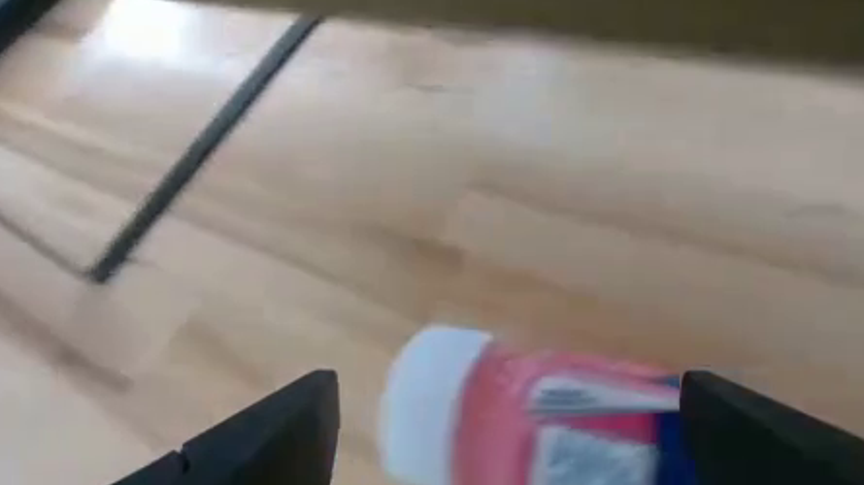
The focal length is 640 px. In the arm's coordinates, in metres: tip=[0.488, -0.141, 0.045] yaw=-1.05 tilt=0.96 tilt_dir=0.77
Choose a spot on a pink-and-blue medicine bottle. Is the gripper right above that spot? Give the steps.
Pink-and-blue medicine bottle: pixel (564, 456)
Where the gripper would land: (539, 423)
Gap right in the image ≈ 0.005 m
Gap up in the image ≈ -0.006 m
Image right, in the arm's axes = (cos(yaw), sin(yaw)) = (cos(-1.05), sin(-1.05)) = (0.498, -0.867)
Image up, in the arm's axes = (-sin(yaw), cos(yaw)) = (0.867, 0.498)
Move = gap right * image right + gap up * image up = 0.005 * (0.498, -0.867) + (-0.006) * (0.867, 0.498) = (-0.003, -0.007) m
New position = tip + move = (0.488, -0.141) + (-0.003, -0.007) = (0.485, -0.148) m
Distance to move = sqrt((-0.003)^2 + (-0.007)^2) = 0.008 m
Lined up (within 0.02 m)? 0.008 < 0.02, so yes
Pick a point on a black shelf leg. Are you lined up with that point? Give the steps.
Black shelf leg: pixel (200, 148)
Where the gripper would land: (539, 423)
Gap right in the image ≈ -0.137 m
Gap up in the image ≈ 0.140 m
Image right, in the arm's axes = (cos(yaw), sin(yaw)) = (cos(-1.05), sin(-1.05)) = (0.498, -0.867)
Image up, in the arm's axes = (-sin(yaw), cos(yaw)) = (0.867, 0.498)
Move = gap right * image right + gap up * image up = -0.137 * (0.498, -0.867) + 0.140 * (0.867, 0.498) = (0.053, 0.188) m
New position = tip + move = (0.488, -0.141) + (0.053, 0.188) = (0.541, 0.047) m
Distance to move = sqrt(0.053^2 + 0.188^2) = 0.195 m
Lined up (within 0.02 m)? 0.195 >= 0.02, so no
